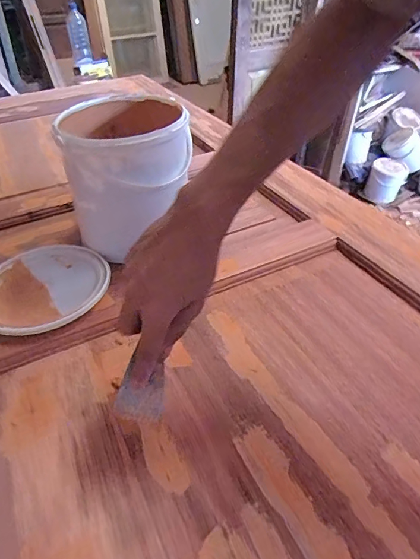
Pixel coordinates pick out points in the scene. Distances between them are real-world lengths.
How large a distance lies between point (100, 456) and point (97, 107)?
461 mm

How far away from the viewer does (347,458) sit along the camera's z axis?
0.37 meters

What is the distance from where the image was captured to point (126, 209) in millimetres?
507

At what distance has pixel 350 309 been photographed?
496 millimetres

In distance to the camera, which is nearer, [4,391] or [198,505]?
[198,505]

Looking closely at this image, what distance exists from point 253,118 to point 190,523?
33.2 centimetres

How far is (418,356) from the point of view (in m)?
0.45

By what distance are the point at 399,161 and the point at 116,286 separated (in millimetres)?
2390

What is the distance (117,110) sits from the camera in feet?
1.86

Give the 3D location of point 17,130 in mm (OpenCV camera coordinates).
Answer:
(-518, -401, 970)

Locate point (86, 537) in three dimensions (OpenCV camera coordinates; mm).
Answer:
(-98, 201, 314)

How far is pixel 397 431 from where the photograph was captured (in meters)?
0.39

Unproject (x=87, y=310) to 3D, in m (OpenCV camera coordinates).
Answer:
(-0.152, 0.036, 0.469)

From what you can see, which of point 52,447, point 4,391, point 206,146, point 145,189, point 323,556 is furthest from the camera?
point 206,146

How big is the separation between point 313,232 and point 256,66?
189.0 centimetres

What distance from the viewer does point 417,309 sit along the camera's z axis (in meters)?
0.50

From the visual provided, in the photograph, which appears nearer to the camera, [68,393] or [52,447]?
[52,447]

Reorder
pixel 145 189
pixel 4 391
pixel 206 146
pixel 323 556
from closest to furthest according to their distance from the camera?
1. pixel 323 556
2. pixel 4 391
3. pixel 145 189
4. pixel 206 146

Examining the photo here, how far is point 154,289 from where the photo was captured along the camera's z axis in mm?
321

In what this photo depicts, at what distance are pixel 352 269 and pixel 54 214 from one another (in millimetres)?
489

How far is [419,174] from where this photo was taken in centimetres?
245.3

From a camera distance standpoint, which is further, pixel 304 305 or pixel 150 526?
pixel 304 305

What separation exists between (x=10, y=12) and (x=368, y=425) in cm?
285.7
